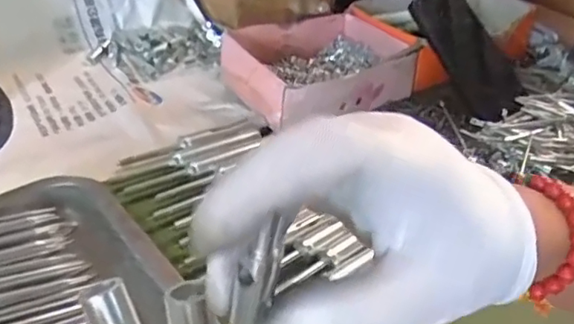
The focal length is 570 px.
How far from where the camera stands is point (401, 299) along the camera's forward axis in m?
0.179

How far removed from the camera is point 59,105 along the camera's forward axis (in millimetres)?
604

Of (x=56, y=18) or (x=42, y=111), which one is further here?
(x=56, y=18)

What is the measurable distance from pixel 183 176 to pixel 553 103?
0.373 m

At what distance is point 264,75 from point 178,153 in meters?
0.109

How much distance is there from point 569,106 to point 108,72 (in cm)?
49.7

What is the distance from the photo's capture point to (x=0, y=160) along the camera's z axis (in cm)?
52.0

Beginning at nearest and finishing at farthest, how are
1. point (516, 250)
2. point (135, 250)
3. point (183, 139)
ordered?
point (516, 250), point (135, 250), point (183, 139)

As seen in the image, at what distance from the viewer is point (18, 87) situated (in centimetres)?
62.3

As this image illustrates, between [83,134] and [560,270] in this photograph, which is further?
[83,134]

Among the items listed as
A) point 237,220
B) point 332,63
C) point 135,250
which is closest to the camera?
point 237,220

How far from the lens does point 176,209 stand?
1.531ft

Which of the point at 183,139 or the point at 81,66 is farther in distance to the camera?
the point at 81,66

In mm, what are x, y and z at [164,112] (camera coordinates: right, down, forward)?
(-125, -50, 583)

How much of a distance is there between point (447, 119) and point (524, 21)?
0.223 metres

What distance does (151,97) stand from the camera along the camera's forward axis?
24.14 inches

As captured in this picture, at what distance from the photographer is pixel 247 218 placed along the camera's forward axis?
14.7 centimetres

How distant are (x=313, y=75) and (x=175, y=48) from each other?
0.612ft

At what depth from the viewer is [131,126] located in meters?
0.561

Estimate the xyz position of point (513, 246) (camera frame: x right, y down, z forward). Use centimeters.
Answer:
(7.8, 2.9, 19.5)

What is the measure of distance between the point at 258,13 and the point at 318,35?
0.078 meters

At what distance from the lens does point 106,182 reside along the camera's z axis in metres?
0.487

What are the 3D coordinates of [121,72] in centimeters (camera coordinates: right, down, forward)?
(-18.7, -10.1, 64.7)
